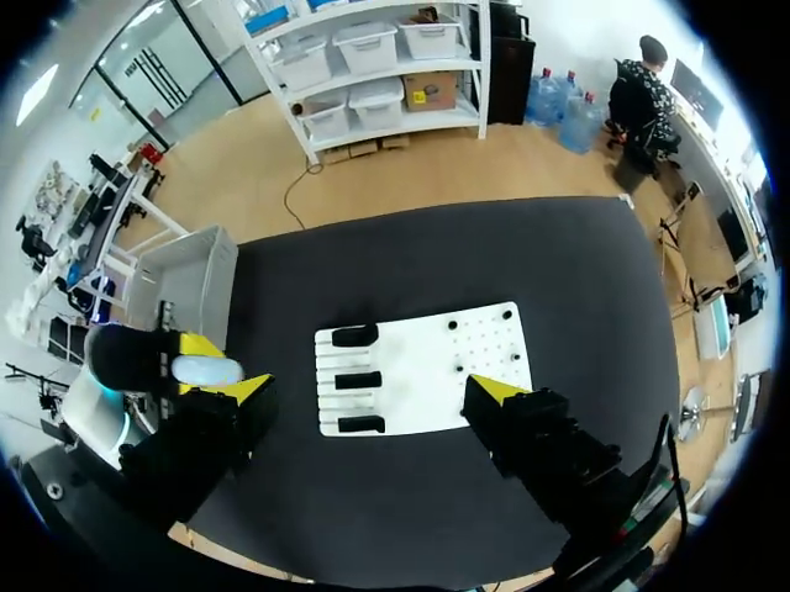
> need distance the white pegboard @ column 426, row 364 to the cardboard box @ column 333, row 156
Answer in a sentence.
The Euclidean distance from the white pegboard @ column 426, row 364 to the cardboard box @ column 333, row 156 measures 1614 mm.
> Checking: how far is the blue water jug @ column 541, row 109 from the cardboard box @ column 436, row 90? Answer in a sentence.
As the crow flies, the blue water jug @ column 541, row 109 to the cardboard box @ column 436, row 90 is 792 mm.
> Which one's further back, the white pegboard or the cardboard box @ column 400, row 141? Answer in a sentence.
Between the cardboard box @ column 400, row 141 and the white pegboard, the one that lies farther from the camera is the cardboard box.
